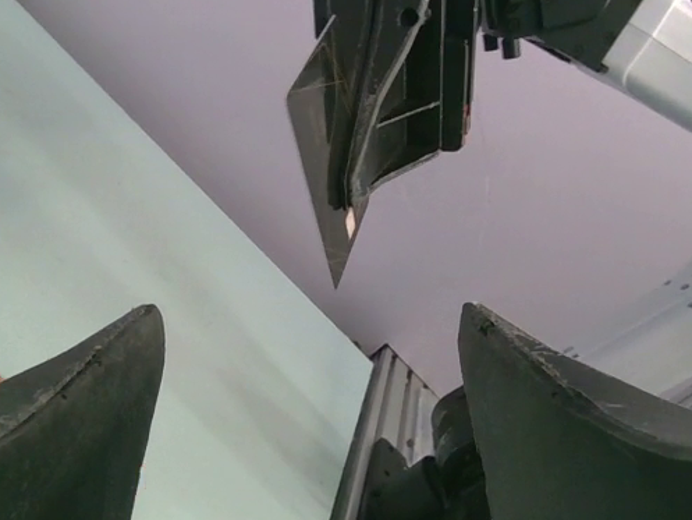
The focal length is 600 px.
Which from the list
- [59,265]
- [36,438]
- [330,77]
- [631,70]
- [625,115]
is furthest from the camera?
[625,115]

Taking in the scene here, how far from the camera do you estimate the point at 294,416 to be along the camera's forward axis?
1.749 ft

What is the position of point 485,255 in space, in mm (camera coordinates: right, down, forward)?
(173, -6, 762)

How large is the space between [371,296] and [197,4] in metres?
0.431

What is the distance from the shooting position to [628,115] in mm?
689

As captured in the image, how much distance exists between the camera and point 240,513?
40.4 cm

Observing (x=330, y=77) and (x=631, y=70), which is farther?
(x=631, y=70)

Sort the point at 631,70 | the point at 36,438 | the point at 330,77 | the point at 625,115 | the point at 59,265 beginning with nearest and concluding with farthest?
the point at 36,438 → the point at 330,77 → the point at 631,70 → the point at 59,265 → the point at 625,115

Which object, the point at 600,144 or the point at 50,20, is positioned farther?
the point at 50,20

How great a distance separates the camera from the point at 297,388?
57.1 cm

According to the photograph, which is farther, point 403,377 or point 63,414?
point 403,377

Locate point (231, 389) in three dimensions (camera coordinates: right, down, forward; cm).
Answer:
(-9.5, 10.6, 49.0)

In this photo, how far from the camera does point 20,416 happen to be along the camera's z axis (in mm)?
78

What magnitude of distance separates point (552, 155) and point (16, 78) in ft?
1.935

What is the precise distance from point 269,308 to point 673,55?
1.434 ft

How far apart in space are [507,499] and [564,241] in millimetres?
675

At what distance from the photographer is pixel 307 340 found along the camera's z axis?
25.64 inches

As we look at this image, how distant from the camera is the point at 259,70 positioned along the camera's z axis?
2.419 ft

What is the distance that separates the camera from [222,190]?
78.8 cm

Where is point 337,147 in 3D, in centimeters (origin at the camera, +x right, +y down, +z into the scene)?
(-0.4, -4.2, 22.4)

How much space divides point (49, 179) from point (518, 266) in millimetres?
543

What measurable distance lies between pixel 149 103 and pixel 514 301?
538 millimetres

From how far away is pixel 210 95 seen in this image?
0.755 m
